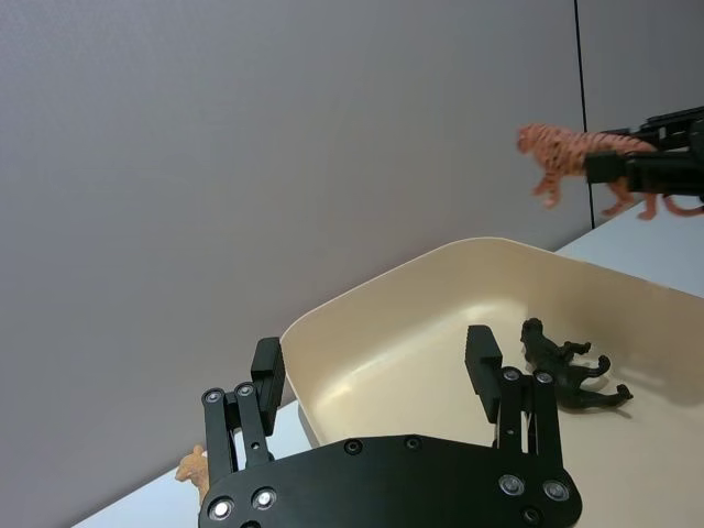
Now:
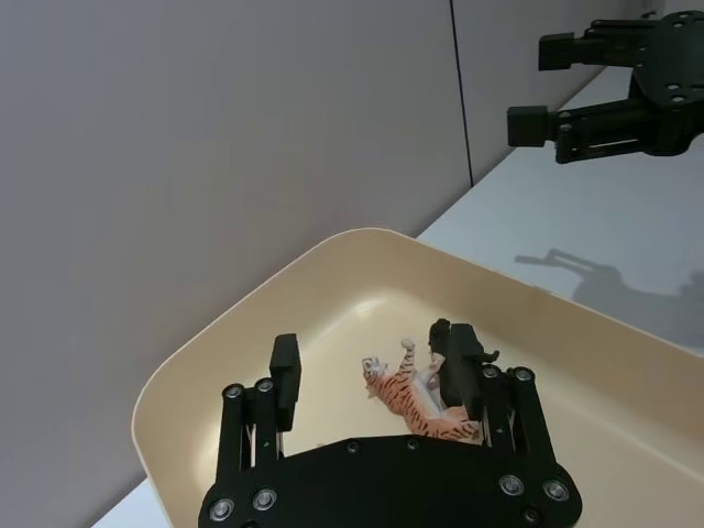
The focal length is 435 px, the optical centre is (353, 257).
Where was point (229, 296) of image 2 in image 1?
[360, 276]
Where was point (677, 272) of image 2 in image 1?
out of view
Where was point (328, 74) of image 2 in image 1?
[461, 109]
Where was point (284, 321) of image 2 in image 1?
[402, 307]
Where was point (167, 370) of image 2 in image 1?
[306, 319]
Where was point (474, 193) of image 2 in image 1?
[595, 232]
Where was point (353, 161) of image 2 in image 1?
[476, 184]
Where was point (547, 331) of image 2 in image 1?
[650, 327]
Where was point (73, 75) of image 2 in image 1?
[286, 91]
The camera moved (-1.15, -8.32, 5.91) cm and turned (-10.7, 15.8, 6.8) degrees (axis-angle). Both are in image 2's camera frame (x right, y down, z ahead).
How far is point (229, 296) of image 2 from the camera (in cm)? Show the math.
Match in image 1: (360, 276)
Lens distortion: small
Without the rotation = (360, 276) rotated by (10.7, -15.8, -6.8) degrees = (234, 200)
Shift in y = 200 - 296 = -96 px
Pixels from centre = 200 - 257 = -57 px
Depth = (focal length · move down - pixels from centre · move ahead) / shift = (435 · (-8.32) - (-57) · 5.91) / (-96) = (-3619.2 - (-336.87)) / (-96) = -3282.33 / (-96) = 34.2 cm
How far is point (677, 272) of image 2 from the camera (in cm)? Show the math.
Match in image 1: out of view, so can't triangulate
Depth ≈ 38.1 cm
